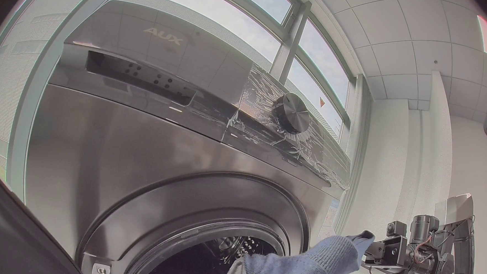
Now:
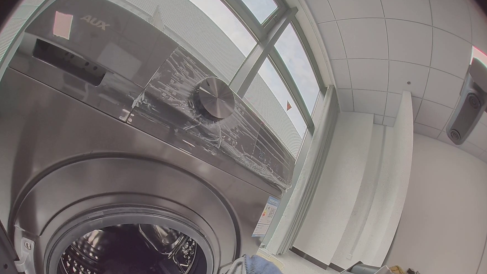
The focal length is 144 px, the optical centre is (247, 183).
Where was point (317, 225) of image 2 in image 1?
[361, 224]
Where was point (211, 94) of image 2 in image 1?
[291, 110]
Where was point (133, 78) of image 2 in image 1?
[225, 98]
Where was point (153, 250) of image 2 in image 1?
[212, 256]
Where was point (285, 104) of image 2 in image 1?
[317, 100]
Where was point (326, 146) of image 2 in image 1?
[364, 139]
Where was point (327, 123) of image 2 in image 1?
[362, 114]
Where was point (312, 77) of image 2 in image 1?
[339, 69]
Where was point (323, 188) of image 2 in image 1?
[365, 183]
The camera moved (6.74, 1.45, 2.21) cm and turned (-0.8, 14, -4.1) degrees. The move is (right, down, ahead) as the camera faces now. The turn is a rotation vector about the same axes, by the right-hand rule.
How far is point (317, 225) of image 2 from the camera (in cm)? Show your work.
Match in image 1: (361, 224)
Lens distortion: too large to triangulate
Depth ≈ 213.4 cm
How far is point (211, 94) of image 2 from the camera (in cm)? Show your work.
Match in image 1: (291, 110)
Lens distortion: too large to triangulate
Depth ≈ 16.6 cm
